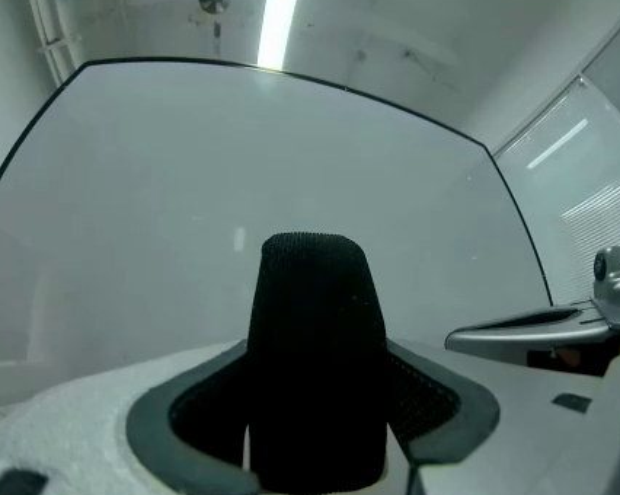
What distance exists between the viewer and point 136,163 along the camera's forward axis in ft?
0.760

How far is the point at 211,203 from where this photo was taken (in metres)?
0.245

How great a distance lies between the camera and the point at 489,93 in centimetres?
135.8

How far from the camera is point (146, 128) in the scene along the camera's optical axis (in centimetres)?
25.3

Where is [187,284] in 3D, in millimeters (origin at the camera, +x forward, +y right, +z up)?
(205, -124, -38)

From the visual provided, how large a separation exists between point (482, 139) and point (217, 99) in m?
2.242

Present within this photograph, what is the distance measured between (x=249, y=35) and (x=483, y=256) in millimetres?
1911

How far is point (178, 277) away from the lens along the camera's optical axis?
0.205 metres

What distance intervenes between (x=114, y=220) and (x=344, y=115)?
0.417 metres

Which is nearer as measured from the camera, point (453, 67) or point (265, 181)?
point (265, 181)

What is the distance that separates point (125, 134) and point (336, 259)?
34.9cm

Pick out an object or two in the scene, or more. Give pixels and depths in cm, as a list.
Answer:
- whiteboard [213,184]: 25.4 cm
- eraser [315,357]: 9.9 cm

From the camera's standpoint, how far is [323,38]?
1519 millimetres

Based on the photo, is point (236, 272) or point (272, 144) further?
point (272, 144)

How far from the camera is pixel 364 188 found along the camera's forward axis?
0.326 m

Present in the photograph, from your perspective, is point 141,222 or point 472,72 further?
point 472,72

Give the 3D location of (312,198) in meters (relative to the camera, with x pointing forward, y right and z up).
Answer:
(0.289, 0.003, 0.066)

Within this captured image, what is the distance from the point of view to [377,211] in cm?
31.5
